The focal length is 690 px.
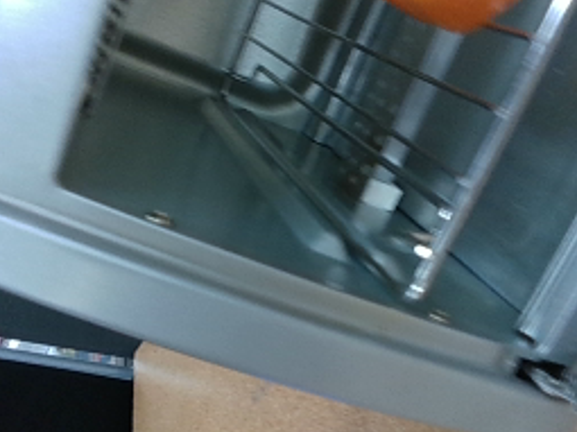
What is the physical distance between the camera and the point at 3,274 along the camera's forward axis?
155mm

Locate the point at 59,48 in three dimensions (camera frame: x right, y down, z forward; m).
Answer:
(-0.048, -0.035, 0.148)

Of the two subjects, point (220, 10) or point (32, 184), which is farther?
point (220, 10)

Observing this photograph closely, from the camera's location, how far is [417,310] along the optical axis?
0.186m

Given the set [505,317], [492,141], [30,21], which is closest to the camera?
[30,21]

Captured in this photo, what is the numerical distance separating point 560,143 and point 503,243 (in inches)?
1.52

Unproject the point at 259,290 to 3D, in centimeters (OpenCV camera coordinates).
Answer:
(-0.7, 1.8, 16.8)

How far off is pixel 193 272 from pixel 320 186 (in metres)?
0.112

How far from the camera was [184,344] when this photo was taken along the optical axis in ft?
0.540

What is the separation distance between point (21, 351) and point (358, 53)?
0.540 meters

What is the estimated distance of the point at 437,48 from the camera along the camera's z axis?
0.900 feet

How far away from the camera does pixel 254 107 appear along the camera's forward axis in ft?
1.194

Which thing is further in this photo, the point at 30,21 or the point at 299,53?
the point at 299,53

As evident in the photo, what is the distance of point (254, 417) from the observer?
51.4 cm

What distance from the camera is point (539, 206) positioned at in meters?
0.233

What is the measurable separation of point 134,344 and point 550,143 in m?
0.638

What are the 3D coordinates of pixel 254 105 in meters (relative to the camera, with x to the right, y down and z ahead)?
(-0.018, -0.058, 0.364)

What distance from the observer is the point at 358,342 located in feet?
0.569

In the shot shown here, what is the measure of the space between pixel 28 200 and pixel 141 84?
0.169 m

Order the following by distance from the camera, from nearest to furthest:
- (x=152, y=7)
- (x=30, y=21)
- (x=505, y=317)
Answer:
(x=30, y=21)
(x=505, y=317)
(x=152, y=7)

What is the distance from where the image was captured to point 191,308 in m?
0.163

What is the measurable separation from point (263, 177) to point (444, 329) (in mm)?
91

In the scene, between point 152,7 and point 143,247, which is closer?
point 143,247
